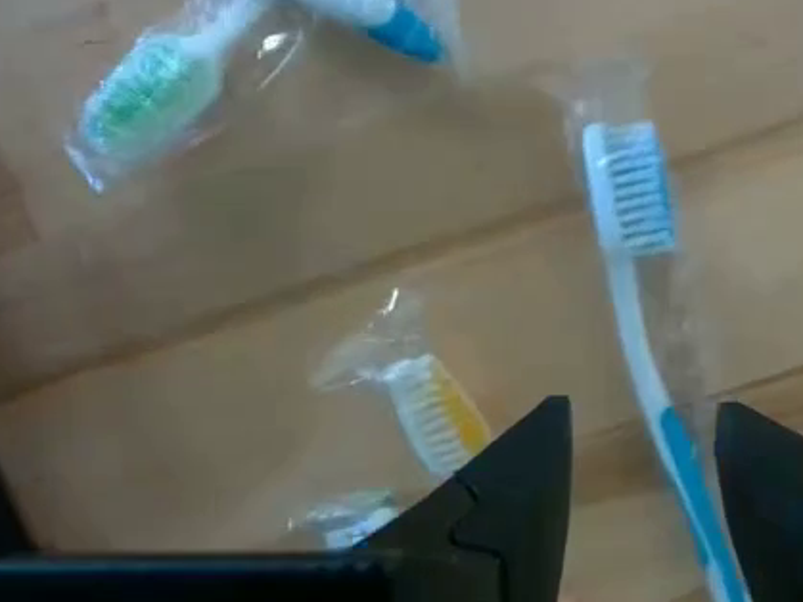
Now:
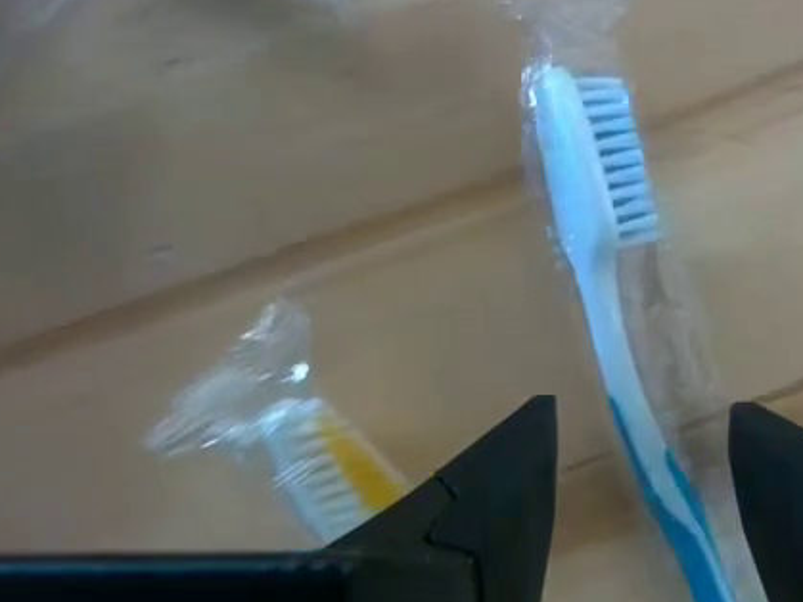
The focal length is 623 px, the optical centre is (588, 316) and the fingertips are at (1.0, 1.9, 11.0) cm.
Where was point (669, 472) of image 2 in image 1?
[680, 445]
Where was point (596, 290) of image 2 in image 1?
[622, 289]
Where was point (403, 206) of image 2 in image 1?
[493, 219]
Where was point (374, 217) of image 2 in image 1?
[472, 227]
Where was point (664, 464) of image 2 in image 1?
[675, 437]
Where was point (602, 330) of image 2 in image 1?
[626, 321]
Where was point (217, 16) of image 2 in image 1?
[377, 83]
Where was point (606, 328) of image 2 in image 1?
[629, 319]
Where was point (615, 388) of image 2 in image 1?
[635, 369]
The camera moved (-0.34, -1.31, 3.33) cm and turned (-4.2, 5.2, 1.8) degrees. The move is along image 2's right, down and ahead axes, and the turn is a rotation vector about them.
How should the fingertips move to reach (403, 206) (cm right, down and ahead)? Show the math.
In image 1: (493, 219)
Lens distortion: small
Without the rotation = (493, 219) rotated by (4.2, -5.2, -1.8) degrees = (428, 173)
Disparity in y = 173 - 206 = -33 px
Pixels from centre = 173 - 316 = -143 px
Depth = (focal length * move down - pixels from centre * move ahead) / disparity = (623 * (-1.31) - (-143) * 3.33) / (-33) = (-816.13 - (-476.19)) / (-33) = -339.94 / (-33) = 10.3 cm
Right of the camera = (x - centre x) * depth / focal length = (403 - 588) * 10.3 / 623 = -3.1 cm
Down from the camera = (y - centre y) * depth / focal length = (206 - 316) * 10.3 / 623 = -1.8 cm
From the fingertips = (right, down, depth) - fingertips = (-3.1, -1.8, 10.3) - (1.0, 1.9, 11.0) = (-4.1, -3.7, -0.7) cm
Between the fingers? no
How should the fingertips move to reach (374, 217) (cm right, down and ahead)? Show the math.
In image 1: (472, 227)
Lens distortion: small
Without the rotation = (472, 227) rotated by (4.2, -5.2, -1.8) degrees = (407, 182)
Disparity in y = 182 - 217 = -35 px
Pixels from centre = 182 - 316 = -134 px
Depth = (focal length * move down - pixels from centre * move ahead) / disparity = (623 * (-1.31) - (-134) * 3.33) / (-35) = (-816.13 - (-446.22)) / (-35) = -369.91 / (-35) = 10.6 cm
Right of the camera = (x - centre x) * depth / focal length = (374 - 588) * 10.6 / 623 = -3.6 cm
Down from the camera = (y - centre y) * depth / focal length = (217 - 316) * 10.6 / 623 = -1.7 cm
From the fingertips = (right, down, depth) - fingertips = (-3.6, -1.7, 10.6) - (1.0, 1.9, 11.0) = (-4.6, -3.6, -0.4) cm
Between the fingers? no
